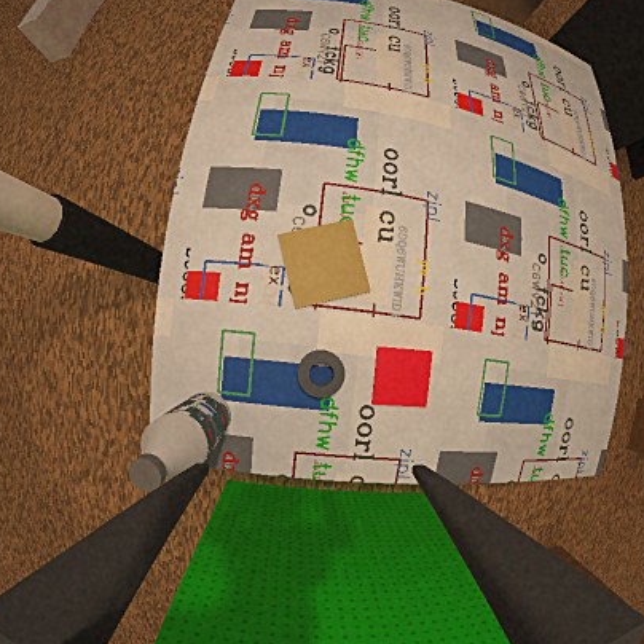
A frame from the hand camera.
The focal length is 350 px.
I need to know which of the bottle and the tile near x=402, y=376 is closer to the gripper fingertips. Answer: The bottle.
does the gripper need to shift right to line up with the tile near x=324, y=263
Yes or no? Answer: Yes.
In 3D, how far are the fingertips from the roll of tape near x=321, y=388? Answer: ~29.1 centimetres.
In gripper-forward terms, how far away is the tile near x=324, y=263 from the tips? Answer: ~30.8 centimetres.
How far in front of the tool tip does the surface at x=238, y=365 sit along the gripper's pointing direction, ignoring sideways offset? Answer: ~30.6 centimetres.
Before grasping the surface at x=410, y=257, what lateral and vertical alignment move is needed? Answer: Right by 13.6 centimetres, then up by 15.7 centimetres.
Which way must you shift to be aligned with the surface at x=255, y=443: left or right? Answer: Left.
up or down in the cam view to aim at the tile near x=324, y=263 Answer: Up.
